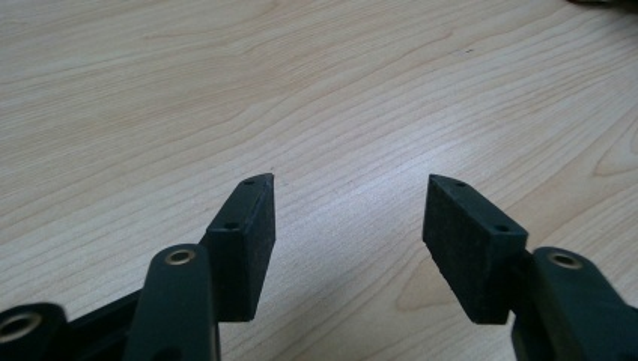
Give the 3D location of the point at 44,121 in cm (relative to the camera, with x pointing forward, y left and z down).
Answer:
(18.1, 15.4, -3.3)

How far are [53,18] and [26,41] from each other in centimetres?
2.7

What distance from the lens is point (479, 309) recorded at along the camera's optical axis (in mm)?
75

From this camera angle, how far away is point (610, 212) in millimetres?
156

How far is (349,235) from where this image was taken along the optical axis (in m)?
0.148

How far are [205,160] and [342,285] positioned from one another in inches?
3.68

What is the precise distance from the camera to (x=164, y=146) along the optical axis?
0.569ft

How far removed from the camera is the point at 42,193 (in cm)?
15.7

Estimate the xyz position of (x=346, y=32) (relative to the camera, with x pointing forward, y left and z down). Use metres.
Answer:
(0.230, -0.019, -0.105)

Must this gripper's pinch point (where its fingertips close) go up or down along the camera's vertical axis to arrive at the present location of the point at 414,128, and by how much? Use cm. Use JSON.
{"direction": "up", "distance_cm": 3.7}

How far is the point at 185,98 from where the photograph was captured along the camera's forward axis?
0.192 m

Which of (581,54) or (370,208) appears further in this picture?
(581,54)

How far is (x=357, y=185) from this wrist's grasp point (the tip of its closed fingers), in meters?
0.050

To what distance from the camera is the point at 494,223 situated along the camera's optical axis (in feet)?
0.238

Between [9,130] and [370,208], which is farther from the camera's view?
[9,130]

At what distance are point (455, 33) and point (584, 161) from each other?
0.394ft

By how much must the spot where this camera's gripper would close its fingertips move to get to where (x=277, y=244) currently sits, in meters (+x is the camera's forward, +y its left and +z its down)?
(0.032, 0.028, 0.021)

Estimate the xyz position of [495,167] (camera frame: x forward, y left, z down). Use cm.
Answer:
(17.0, -9.2, -0.7)

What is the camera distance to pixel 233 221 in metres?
0.075

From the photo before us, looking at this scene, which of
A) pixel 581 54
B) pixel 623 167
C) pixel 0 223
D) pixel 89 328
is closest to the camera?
pixel 89 328

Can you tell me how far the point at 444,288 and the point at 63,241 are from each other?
16.7 cm

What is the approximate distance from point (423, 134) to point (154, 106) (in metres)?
0.155

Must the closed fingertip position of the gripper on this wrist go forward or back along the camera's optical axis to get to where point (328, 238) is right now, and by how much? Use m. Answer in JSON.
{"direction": "forward", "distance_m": 0.034}

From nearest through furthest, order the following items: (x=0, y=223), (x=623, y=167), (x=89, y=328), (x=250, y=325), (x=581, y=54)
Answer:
(x=89, y=328) < (x=250, y=325) < (x=0, y=223) < (x=623, y=167) < (x=581, y=54)

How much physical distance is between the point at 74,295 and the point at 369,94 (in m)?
0.176

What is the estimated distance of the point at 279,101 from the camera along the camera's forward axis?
0.192m

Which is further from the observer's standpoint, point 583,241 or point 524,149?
point 524,149
